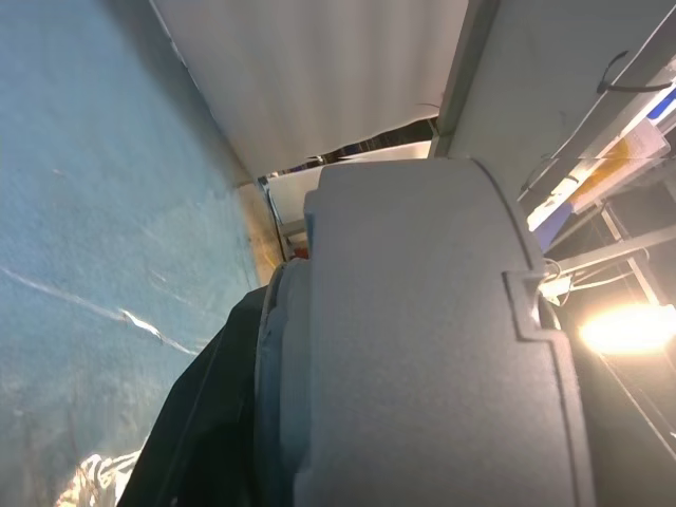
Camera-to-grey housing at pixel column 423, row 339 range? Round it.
6 cm
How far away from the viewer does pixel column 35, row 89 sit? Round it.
21 cm
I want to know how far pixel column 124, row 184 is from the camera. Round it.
28 cm
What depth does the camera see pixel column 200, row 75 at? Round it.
70 cm
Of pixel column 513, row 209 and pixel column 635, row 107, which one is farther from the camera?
Pixel column 635, row 107
